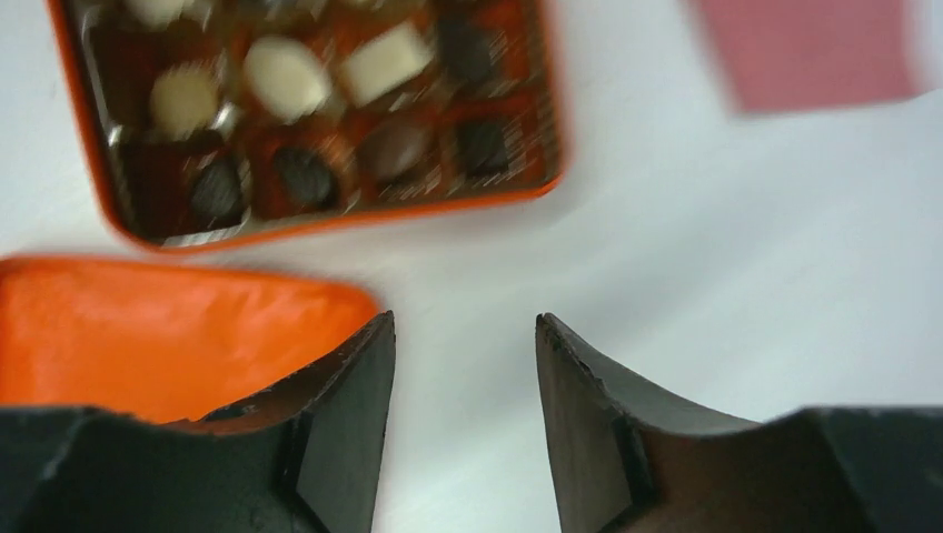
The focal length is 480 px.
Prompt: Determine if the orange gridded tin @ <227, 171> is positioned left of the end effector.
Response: yes

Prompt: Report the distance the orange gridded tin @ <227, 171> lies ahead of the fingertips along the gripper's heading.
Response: 3.2 in

